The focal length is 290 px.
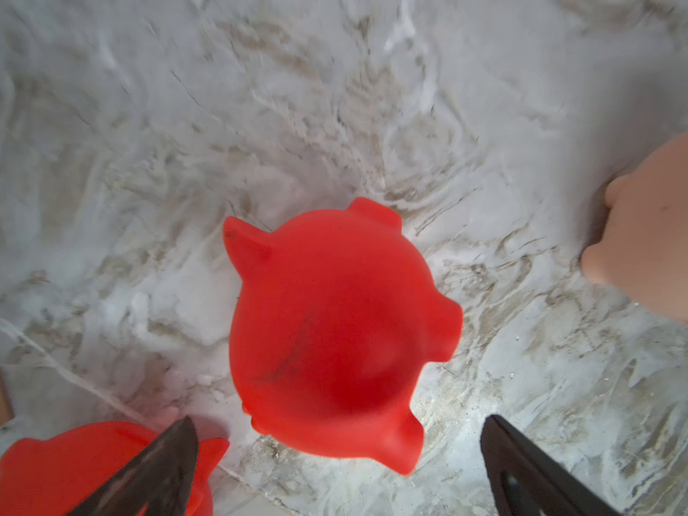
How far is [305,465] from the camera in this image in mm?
210

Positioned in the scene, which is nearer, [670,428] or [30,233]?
[30,233]

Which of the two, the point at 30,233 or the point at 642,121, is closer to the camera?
the point at 30,233

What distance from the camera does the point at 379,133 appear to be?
0.208 meters

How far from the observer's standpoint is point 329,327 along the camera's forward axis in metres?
0.109

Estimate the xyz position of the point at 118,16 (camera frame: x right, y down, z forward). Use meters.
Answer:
(-0.149, -0.149, 0.195)

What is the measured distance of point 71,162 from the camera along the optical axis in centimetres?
19.5

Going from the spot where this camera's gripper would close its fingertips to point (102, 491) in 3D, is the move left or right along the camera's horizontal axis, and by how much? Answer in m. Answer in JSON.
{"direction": "left", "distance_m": 0.052}

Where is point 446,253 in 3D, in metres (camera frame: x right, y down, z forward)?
(0.075, -0.003, 0.213)

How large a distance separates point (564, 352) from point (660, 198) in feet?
0.370

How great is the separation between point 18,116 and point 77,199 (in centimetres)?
6.1

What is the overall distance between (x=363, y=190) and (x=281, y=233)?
9.7cm

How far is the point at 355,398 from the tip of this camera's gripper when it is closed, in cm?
1.6

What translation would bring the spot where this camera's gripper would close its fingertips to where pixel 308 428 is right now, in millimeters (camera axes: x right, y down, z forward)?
(-13, 8, 17)

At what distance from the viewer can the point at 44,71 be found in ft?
0.632

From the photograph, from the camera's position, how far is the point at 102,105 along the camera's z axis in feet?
0.641

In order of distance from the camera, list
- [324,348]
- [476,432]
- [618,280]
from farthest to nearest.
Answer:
1. [476,432]
2. [618,280]
3. [324,348]

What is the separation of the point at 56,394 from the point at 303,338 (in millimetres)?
216

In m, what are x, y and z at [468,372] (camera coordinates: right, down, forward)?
(0.093, 0.081, 0.216)

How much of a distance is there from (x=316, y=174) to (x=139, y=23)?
0.148 m

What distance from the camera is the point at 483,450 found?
9.5 centimetres

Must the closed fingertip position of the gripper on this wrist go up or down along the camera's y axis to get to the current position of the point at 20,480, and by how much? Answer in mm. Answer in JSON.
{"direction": "down", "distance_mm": 46}

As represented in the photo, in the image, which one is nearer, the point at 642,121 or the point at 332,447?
the point at 332,447

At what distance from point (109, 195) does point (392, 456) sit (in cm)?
22.8

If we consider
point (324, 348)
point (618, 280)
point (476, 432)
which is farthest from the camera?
point (476, 432)

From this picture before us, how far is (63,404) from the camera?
19.8 cm

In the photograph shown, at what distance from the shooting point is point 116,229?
0.198 m
